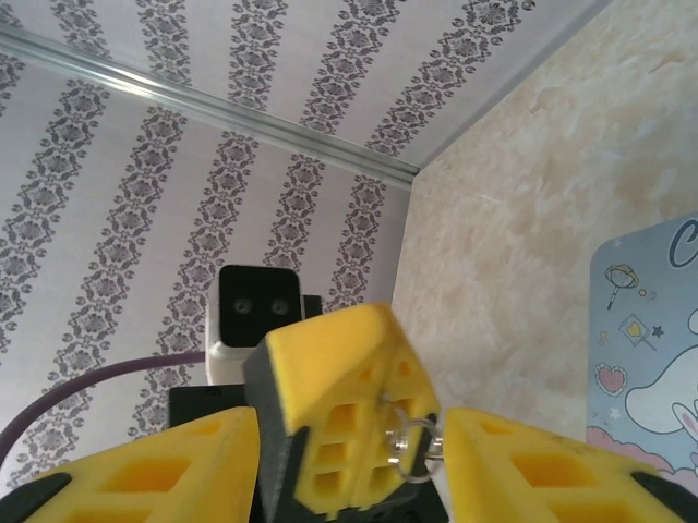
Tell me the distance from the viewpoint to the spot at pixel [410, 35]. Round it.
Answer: Looks like 56 cm.
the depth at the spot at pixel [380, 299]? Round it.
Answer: I'd say 83 cm.
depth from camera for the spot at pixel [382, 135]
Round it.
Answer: 79 cm or so.
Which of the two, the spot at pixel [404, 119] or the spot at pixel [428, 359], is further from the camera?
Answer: The spot at pixel [404, 119] is the more distant one.
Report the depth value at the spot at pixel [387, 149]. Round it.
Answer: Around 83 cm.
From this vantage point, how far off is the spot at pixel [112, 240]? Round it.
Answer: Maybe 71 cm.
